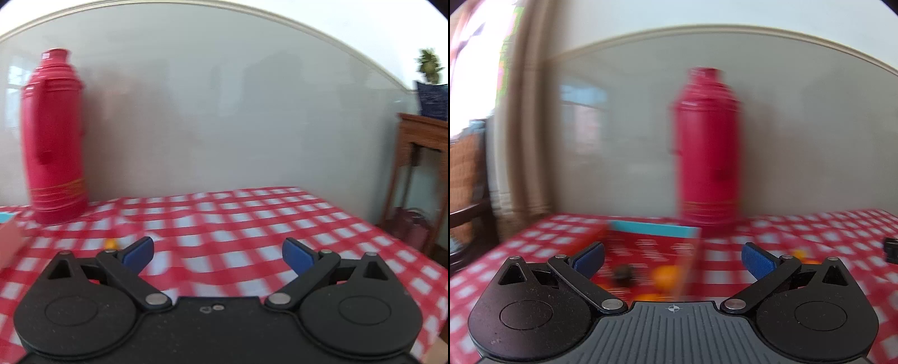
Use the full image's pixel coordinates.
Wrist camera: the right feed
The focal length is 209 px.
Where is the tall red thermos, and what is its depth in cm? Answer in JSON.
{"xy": [709, 148], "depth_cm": 39.0}
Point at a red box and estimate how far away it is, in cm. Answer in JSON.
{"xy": [652, 249], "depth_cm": 38.2}
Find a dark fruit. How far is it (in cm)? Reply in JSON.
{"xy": [624, 273], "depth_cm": 27.6}
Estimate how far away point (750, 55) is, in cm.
46.8
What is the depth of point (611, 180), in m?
0.61
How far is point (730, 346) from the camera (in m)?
0.04
